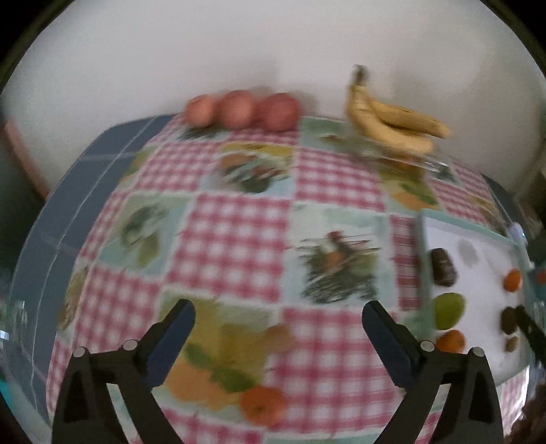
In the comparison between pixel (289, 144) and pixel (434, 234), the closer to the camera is pixel (434, 234).
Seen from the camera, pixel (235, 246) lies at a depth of 21.8 centimetres.
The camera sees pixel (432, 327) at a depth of 14.2 centimetres.
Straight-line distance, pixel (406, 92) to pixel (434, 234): 30.3 centimetres.
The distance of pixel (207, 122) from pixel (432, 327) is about 45.2 centimetres.
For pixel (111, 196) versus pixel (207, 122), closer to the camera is pixel (111, 196).
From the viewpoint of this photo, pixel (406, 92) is 28.4 centimetres away.
